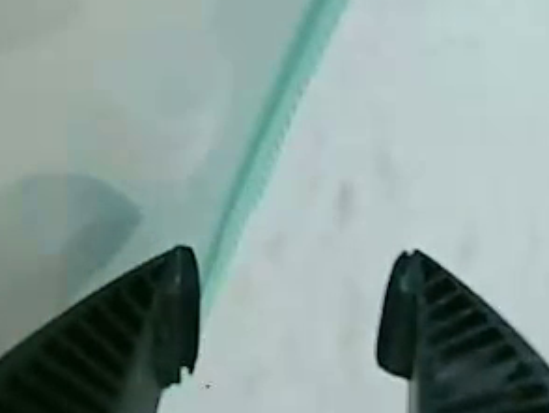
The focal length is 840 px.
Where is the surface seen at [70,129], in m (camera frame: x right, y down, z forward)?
(-0.064, -0.024, 0.260)

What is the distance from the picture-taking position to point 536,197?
1.045 ft

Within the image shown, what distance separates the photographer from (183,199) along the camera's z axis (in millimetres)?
262

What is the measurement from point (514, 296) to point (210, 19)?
145 millimetres

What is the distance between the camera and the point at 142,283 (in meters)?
0.132

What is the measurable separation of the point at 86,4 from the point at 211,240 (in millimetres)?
96

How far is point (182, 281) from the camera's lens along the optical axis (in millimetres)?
137

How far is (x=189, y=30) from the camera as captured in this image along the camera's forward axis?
0.297 metres

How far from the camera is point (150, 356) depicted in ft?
0.393

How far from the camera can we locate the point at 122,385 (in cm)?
10.7

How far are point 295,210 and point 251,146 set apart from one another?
0.088ft

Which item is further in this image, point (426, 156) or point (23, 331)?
point (426, 156)

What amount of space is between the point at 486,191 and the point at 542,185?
1.06 inches

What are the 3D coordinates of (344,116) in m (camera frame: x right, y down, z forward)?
(0.025, -0.033, 0.304)

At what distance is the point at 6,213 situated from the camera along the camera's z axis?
0.785 ft

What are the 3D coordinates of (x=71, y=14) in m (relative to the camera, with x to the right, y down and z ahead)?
(-0.069, -0.065, 0.281)

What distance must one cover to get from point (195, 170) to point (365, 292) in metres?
0.067

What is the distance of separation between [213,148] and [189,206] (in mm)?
24

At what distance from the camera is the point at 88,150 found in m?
0.258
